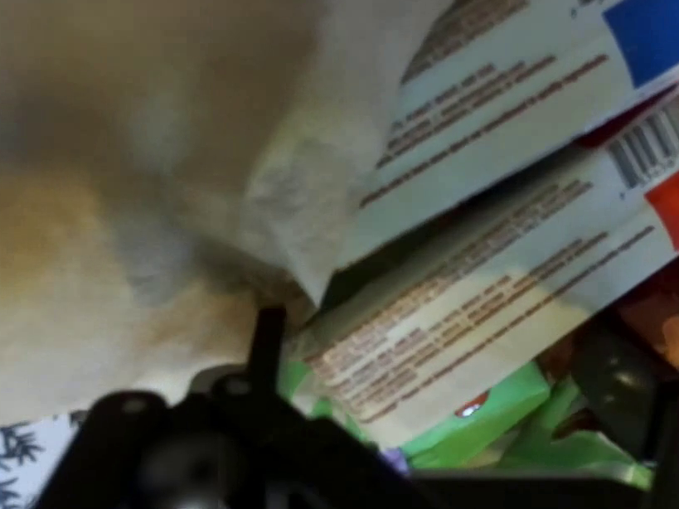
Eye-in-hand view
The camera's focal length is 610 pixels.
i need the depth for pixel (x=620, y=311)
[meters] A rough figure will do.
roughly 0.16 m
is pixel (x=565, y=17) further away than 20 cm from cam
no
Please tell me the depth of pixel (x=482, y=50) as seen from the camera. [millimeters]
roughly 120 mm
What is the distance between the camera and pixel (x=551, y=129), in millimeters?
roughly 129 mm
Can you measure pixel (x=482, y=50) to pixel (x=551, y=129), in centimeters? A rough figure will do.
roughly 2 cm
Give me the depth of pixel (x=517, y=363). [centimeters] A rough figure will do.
roughly 15 cm
